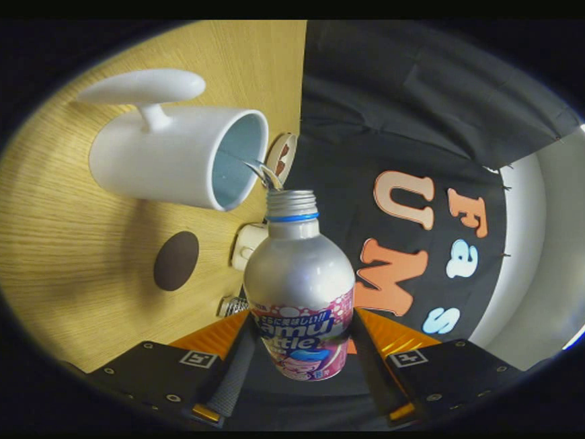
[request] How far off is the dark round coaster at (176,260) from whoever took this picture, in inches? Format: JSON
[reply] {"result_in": 10.2}
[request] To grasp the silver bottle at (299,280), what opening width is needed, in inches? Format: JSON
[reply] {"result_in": 2.4}
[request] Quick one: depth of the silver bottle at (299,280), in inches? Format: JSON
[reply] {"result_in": 4.1}
